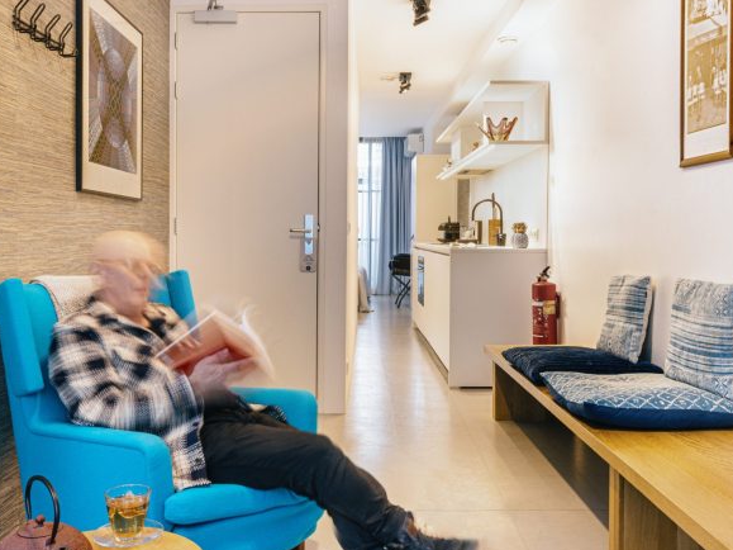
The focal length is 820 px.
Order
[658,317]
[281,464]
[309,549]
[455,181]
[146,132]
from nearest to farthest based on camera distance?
[281,464] < [309,549] < [658,317] < [146,132] < [455,181]

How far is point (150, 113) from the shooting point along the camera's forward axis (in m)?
4.46

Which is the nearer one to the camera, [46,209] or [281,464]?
[281,464]

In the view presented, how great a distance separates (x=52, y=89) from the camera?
3064 millimetres

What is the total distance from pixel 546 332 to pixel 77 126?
10.0 ft

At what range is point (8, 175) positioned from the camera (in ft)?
8.84

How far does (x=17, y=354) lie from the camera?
7.37 ft

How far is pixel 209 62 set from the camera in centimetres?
488

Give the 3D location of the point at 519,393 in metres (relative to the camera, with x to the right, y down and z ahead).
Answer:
(0.87, 0.67, 4.60)

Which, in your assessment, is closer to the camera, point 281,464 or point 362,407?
point 281,464

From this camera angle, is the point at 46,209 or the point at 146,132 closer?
the point at 46,209

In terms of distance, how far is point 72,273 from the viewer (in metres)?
3.24

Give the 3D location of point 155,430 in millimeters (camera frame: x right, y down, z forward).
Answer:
(-549, 407, 2182)

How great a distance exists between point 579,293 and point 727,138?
2105 millimetres

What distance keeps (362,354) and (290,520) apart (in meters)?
5.04

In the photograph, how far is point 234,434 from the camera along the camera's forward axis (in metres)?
2.25

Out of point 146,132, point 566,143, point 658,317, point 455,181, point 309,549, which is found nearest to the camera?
point 309,549

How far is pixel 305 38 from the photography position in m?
4.86

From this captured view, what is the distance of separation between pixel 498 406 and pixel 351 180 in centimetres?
192

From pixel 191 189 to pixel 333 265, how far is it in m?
0.92

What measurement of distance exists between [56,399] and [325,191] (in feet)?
9.02

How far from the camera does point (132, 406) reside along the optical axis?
2.17 metres

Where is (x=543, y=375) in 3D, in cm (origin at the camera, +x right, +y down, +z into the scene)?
(75, 42, 341)
